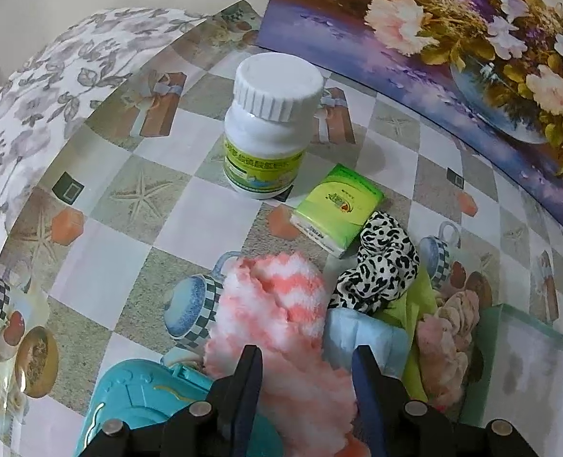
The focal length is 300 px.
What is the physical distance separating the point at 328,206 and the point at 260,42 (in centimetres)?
26.4

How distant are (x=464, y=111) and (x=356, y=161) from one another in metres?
0.184

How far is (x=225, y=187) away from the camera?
0.762ft

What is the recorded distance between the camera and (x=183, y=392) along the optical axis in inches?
3.66

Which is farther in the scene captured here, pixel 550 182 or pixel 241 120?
pixel 550 182

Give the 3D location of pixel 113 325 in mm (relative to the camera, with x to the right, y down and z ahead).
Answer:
(-116, 61, 170)

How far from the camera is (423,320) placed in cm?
18.2

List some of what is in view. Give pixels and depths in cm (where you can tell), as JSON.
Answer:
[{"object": "fluffy pink-and-white sock", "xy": [287, 328], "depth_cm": 14.5}, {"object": "light blue cloth", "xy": [364, 338]}, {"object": "flower painting", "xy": [498, 44]}, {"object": "white pill bottle", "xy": [269, 127], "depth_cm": 16.3}, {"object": "teal plastic case", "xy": [152, 409], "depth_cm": 8.5}, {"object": "green tissue pack", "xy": [338, 208], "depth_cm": 21.4}]

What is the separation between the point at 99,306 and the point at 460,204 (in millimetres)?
342

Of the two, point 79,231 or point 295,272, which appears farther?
point 79,231

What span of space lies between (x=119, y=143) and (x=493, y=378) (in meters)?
0.399

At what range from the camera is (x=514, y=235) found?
0.275 m

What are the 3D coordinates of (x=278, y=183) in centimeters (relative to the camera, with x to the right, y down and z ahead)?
(-0.2, -3.2, 21.1)

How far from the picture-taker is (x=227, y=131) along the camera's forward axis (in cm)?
18.0

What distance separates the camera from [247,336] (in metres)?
0.140

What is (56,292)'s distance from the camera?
16.6 centimetres

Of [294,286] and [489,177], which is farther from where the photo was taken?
[489,177]

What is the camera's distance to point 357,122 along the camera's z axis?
29.5 centimetres
